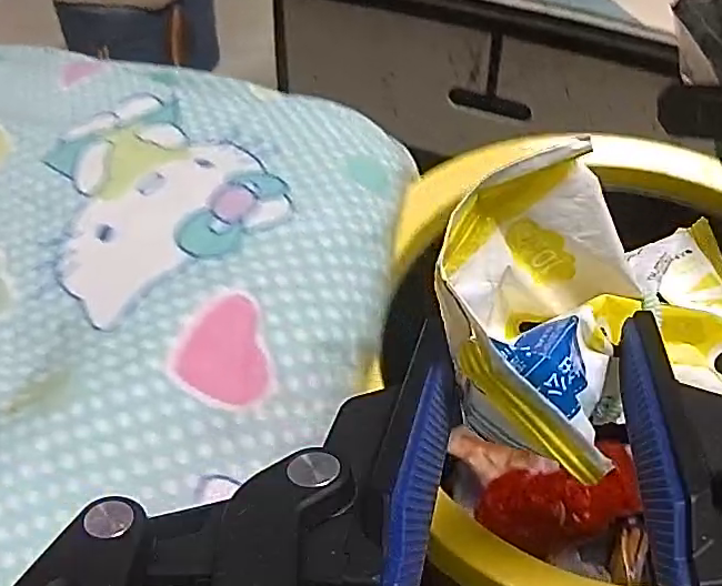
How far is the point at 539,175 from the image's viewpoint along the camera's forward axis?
118 mm

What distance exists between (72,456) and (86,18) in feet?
3.964

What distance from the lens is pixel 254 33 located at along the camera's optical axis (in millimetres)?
1500

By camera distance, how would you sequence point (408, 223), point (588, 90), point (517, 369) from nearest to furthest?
point (517, 369)
point (408, 223)
point (588, 90)

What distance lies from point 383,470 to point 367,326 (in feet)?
0.470

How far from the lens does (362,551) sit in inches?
2.88

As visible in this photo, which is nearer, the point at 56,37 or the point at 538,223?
the point at 538,223

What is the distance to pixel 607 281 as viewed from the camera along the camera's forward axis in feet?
0.394

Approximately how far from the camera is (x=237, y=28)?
1523 millimetres

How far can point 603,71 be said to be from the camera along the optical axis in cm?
70.1

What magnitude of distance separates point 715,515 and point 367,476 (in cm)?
4.2

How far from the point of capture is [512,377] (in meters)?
0.105

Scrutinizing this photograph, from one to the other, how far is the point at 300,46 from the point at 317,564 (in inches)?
34.50

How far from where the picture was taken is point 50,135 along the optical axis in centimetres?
26.6

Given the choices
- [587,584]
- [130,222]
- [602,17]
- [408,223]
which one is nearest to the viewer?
[587,584]

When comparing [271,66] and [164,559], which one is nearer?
[164,559]

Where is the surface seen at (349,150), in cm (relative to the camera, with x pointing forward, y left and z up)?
(27.4, 0.5, 5.7)

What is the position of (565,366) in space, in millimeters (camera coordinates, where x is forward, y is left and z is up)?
(113, -34, -13)

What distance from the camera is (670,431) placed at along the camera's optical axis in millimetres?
81

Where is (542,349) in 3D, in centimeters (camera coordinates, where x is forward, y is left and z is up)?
(11.3, -3.0, -1.0)

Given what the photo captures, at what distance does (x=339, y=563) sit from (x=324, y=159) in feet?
0.691

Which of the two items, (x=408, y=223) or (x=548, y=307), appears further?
(x=408, y=223)

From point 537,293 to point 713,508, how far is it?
55 mm
